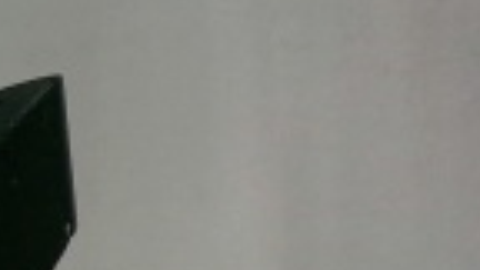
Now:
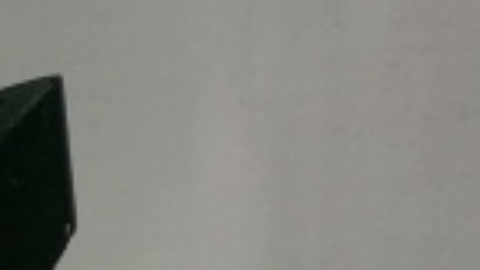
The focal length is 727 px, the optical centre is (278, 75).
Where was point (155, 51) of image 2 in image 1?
out of view
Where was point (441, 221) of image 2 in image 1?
out of view
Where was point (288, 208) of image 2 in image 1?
[334, 155]
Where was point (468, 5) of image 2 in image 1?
out of view
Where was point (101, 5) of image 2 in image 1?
out of view
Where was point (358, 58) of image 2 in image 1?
out of view
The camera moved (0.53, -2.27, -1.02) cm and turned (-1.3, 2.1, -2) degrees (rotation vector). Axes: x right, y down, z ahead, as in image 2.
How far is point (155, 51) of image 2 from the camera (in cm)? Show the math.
Same point in image 1: out of view, so can't triangulate
Estimated depth ≈ 22.4 cm
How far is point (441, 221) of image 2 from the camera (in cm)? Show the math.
Same point in image 1: out of view, so can't triangulate
Estimated depth ≈ 23.3 cm
